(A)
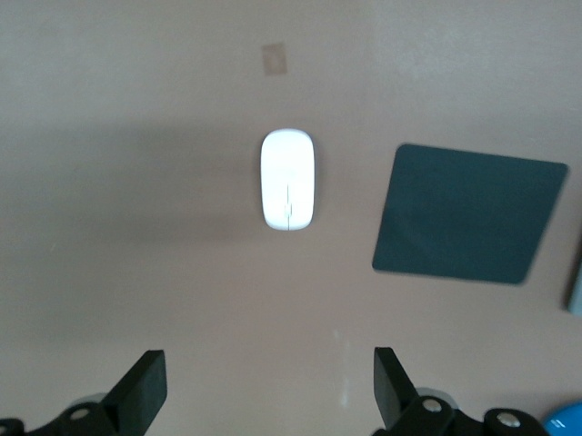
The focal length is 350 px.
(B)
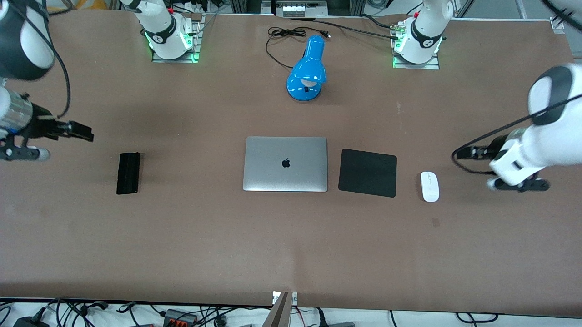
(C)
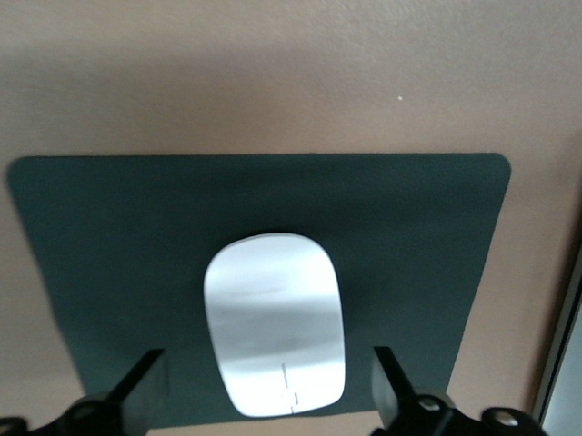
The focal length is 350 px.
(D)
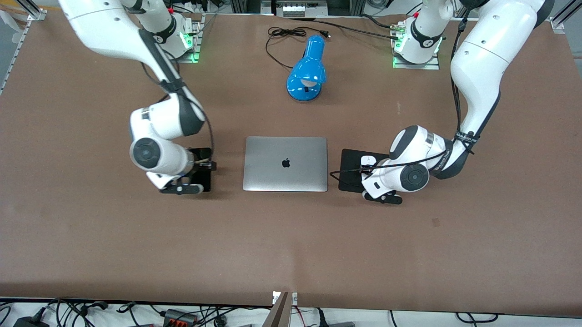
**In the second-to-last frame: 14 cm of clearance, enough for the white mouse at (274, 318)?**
yes

